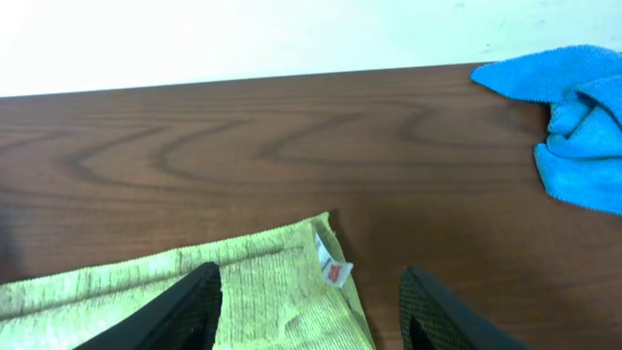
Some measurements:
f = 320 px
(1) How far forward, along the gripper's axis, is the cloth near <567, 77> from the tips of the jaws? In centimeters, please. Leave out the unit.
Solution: 22.0
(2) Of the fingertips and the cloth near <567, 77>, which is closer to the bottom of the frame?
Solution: the fingertips
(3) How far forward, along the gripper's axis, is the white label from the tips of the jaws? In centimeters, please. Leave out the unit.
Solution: 9.6
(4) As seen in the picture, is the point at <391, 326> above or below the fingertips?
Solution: below
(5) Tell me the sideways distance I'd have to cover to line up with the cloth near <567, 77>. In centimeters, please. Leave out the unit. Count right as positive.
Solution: 23.0
